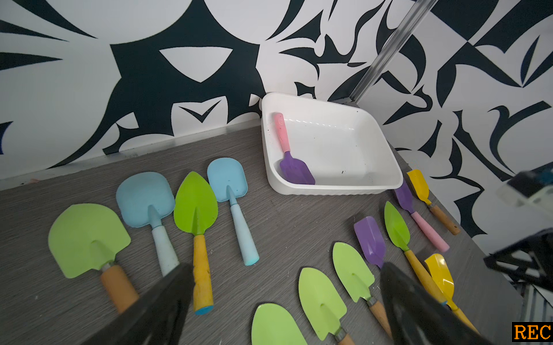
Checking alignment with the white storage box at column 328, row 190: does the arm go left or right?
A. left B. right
B
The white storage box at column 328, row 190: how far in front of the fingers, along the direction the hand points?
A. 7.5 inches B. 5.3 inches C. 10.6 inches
C
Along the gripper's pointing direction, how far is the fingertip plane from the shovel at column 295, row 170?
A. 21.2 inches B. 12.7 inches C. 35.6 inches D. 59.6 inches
B
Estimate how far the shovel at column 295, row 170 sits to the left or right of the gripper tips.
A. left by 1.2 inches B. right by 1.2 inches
B
